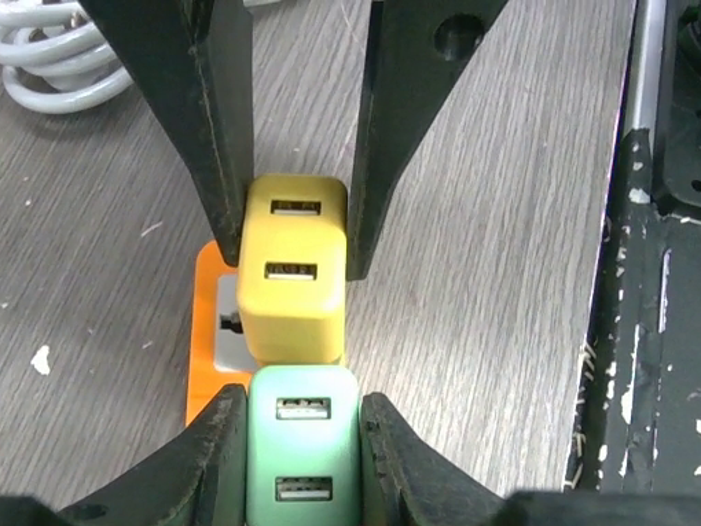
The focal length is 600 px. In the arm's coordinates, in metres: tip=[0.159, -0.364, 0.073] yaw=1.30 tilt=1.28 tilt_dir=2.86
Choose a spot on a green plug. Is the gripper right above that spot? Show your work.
Green plug: at (304, 455)
Spot straight below the gripper: (295, 455)
Error right in the picture ≈ -0.001 m
Error up in the picture ≈ -0.022 m
Picture right, in the arm's axes = (cos(yaw), sin(yaw)) = (cos(1.30), sin(1.30)) = (0.267, 0.964)
Picture up, in the arm's axes = (-sin(yaw), cos(yaw)) = (-0.964, 0.267)
Move = error right × picture right + error up × picture up = -0.001 × (0.267, 0.964) + (-0.022) × (-0.964, 0.267) = (0.021, -0.007) m
New position = tip + move = (0.159, -0.364) + (0.021, -0.007) = (0.180, -0.371) m
Distance to move = √(0.021² + (-0.007)²) = 0.022 m
Lined up (within 0.02 m)? 0.022 ≥ 0.02, so no
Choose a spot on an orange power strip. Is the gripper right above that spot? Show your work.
Orange power strip: at (205, 275)
Spot straight below the gripper: (295, 455)
Error right in the picture ≈ -0.031 m
Error up in the picture ≈ 0.052 m
Picture right, in the arm's axes = (cos(yaw), sin(yaw)) = (cos(1.30), sin(1.30)) = (0.267, 0.964)
Picture up, in the arm's axes = (-sin(yaw), cos(yaw)) = (-0.964, 0.267)
Move = error right × picture right + error up × picture up = -0.031 × (0.267, 0.964) + 0.052 × (-0.964, 0.267) = (-0.058, -0.016) m
New position = tip + move = (0.159, -0.364) + (-0.058, -0.016) = (0.101, -0.380) m
Distance to move = √((-0.058)² + (-0.016)²) = 0.060 m
Lined up (within 0.02 m)? 0.060 ≥ 0.02, so no
